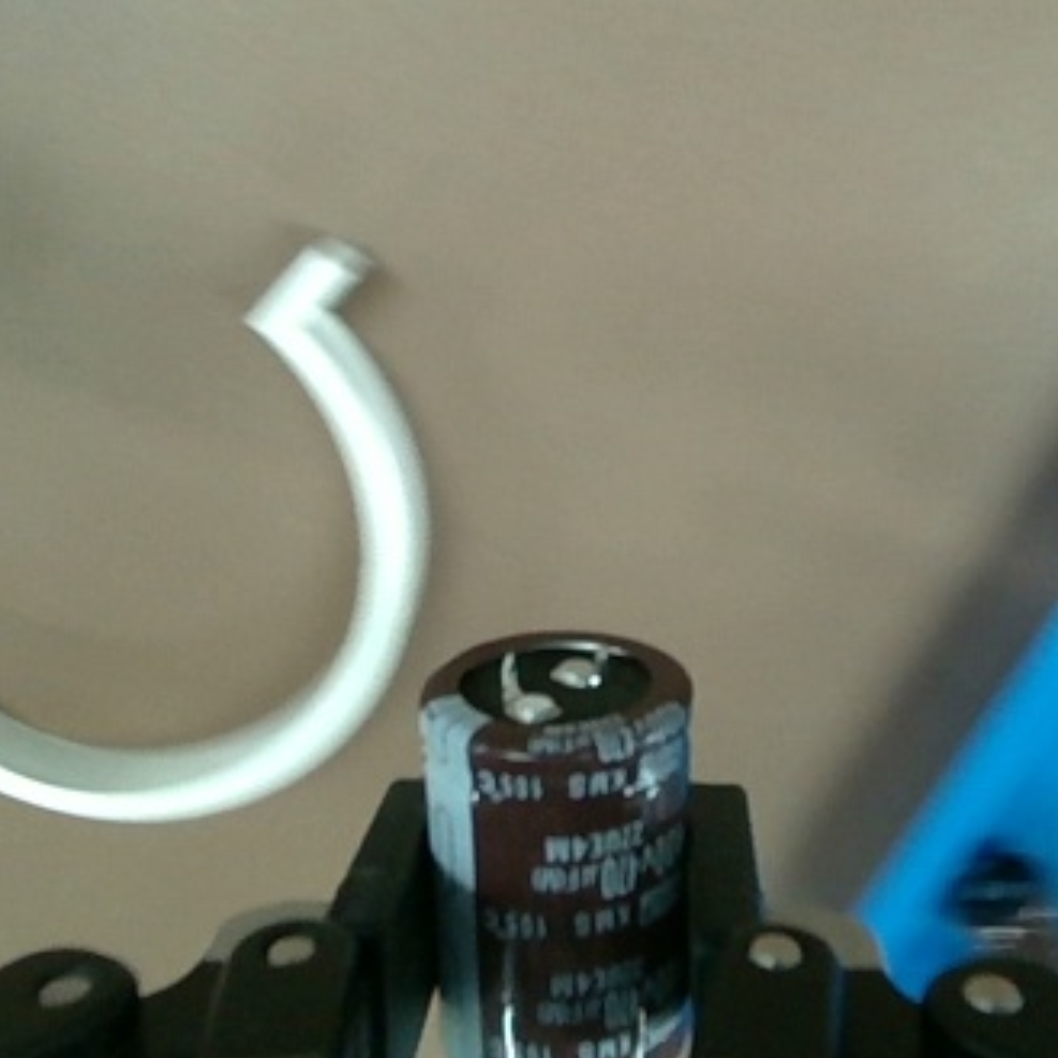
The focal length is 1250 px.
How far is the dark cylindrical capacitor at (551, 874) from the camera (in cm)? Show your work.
Actual size ≈ 2.6 cm
Endpoints: (442, 874), (683, 874)
Size in pixels = 683 − 442 = 241 px
Distance from the camera = focal length × actual size / size in pixels = 1250 × 2.6 / 241 = 13.5 cm
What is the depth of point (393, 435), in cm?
32.8
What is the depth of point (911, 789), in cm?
37.1
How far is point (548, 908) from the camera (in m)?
0.129
